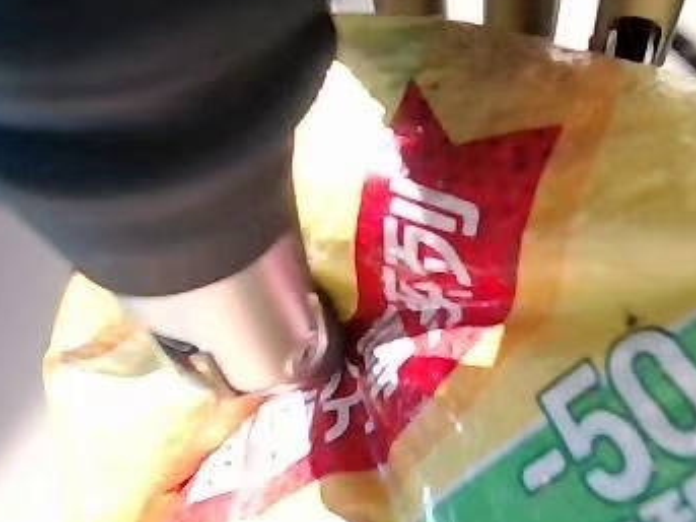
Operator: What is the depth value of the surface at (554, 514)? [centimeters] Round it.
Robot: 8 centimeters
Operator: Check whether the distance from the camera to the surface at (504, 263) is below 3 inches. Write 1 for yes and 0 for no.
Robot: 0
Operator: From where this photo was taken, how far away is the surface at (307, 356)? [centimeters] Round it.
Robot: 10 centimeters
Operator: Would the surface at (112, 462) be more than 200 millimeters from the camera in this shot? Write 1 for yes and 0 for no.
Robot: 0
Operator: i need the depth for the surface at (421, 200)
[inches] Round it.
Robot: 4 inches
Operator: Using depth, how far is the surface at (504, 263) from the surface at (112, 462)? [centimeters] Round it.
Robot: 8 centimeters
